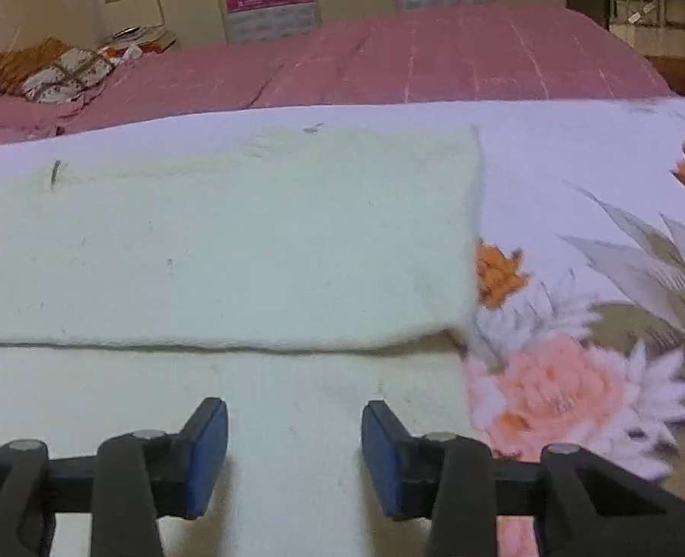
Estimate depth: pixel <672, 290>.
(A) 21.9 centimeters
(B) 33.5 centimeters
A
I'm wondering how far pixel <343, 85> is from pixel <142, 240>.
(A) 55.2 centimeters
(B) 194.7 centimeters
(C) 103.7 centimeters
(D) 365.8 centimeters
C
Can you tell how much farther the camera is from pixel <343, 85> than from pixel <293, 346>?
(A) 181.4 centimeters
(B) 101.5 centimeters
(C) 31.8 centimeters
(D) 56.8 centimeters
B
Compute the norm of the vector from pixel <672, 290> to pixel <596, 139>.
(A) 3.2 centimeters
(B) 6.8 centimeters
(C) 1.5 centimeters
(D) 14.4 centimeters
D
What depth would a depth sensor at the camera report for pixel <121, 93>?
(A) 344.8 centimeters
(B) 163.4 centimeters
B
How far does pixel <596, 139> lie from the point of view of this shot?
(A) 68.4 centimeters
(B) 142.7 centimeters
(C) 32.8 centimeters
C
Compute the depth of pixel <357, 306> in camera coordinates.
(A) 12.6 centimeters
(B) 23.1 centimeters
B
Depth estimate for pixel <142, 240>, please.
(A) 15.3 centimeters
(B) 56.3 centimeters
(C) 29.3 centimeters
C
